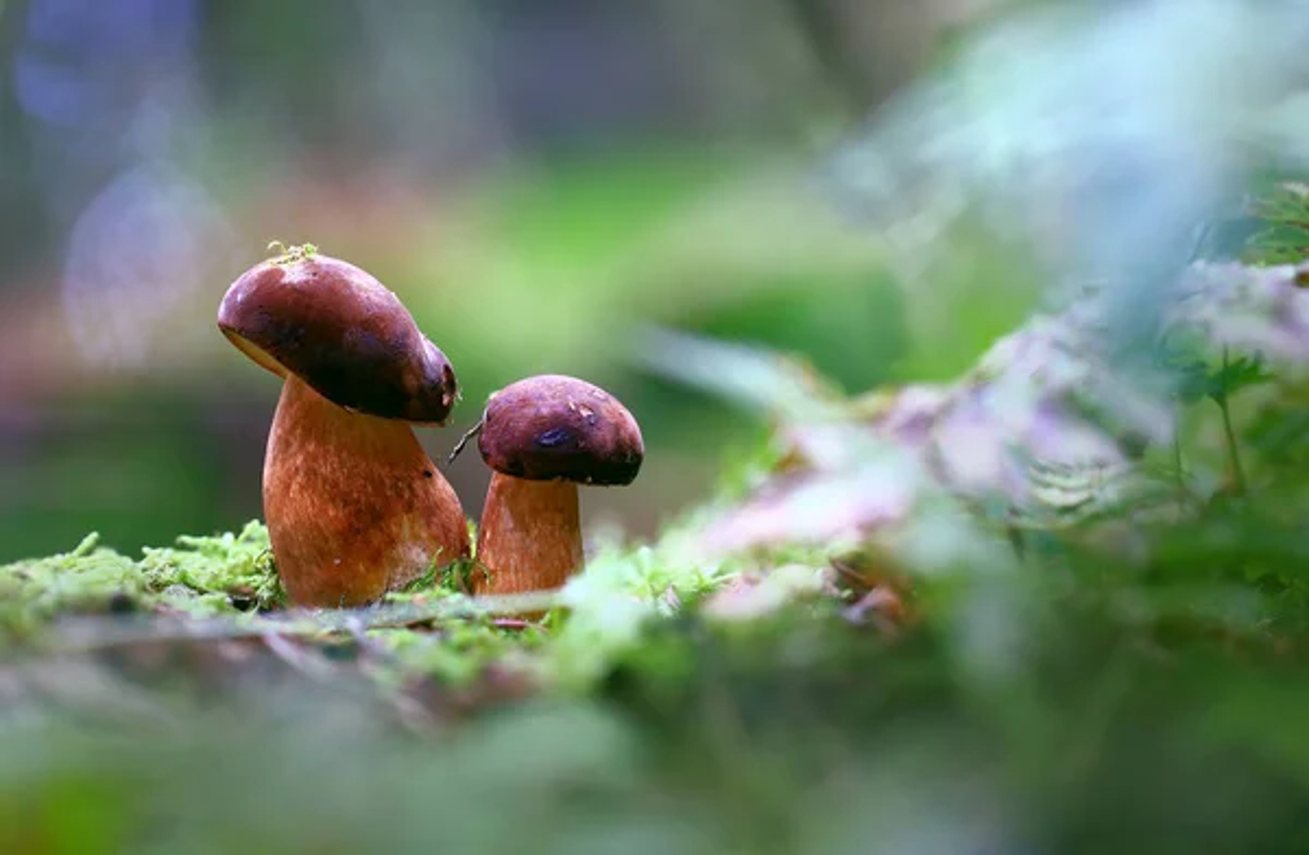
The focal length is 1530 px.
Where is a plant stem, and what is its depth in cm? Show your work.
Position in the image: (1231, 432)
Edges: (1222, 350), (1240, 494)
Apparent span = sqrt((1240 - 1222)^2 + (494 - 350)^2) = 145 px
Real span ≈ 3.6 cm
Distance = focal length * real span / apparent span = 1530 * 3.6 / 145 = 38.0 cm
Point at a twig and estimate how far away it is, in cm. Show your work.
Position in the image: (295, 622)
Edges: (42, 648), (557, 600)
Apparent span = sqrt((557 - 42)^2 + (648 - 600)^2) = 517 px
Real span ≈ 10.8 cm
Distance = focal length * real span / apparent span = 1530 * 10.8 / 517 = 32.0 cm
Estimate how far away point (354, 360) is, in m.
0.408
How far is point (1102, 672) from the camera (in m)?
0.255
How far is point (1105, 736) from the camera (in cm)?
24.5
